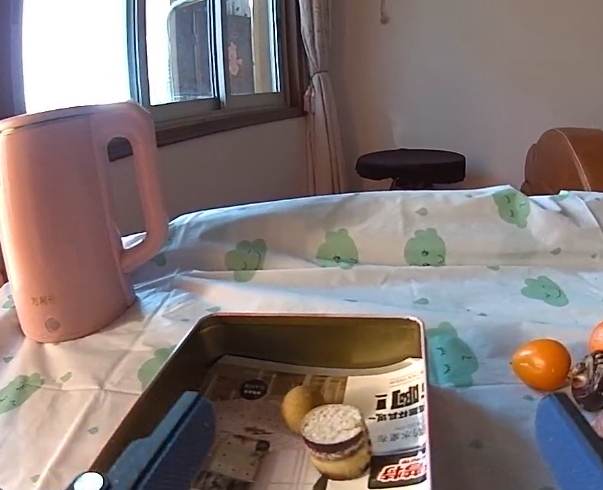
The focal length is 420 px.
[request] Which is nearer to the camera, would you say: point (422,100) or point (73,201)?
[reply] point (73,201)
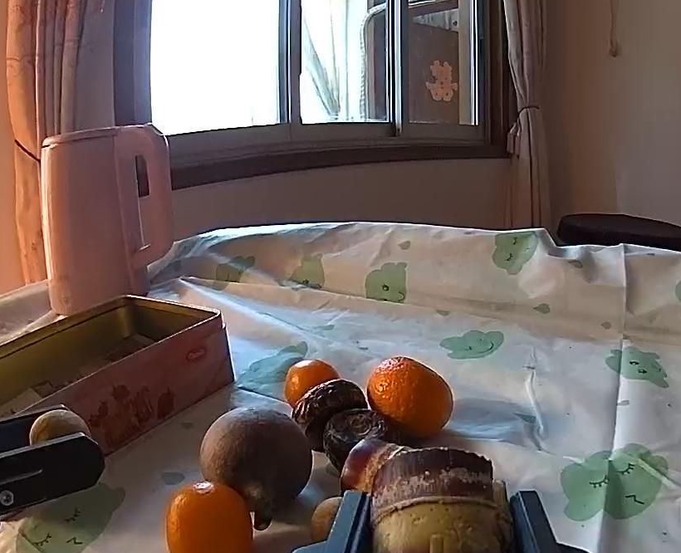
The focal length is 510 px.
[request] Which is nearer to the camera, would you say: point (55,482) or point (511,238)?
[reply] point (55,482)
